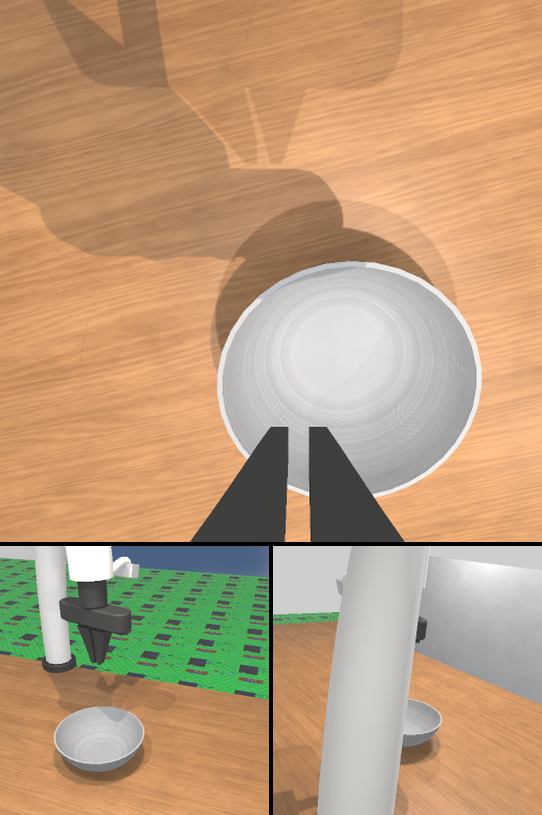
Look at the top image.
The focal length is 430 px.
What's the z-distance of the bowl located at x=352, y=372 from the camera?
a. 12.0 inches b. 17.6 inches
a
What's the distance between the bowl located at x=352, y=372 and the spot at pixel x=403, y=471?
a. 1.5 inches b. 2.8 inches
b
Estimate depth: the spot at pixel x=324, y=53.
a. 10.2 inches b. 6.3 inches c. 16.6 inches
a
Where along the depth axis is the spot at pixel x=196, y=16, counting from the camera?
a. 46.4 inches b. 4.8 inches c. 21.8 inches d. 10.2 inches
d
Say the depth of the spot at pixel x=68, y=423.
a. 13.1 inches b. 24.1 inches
a
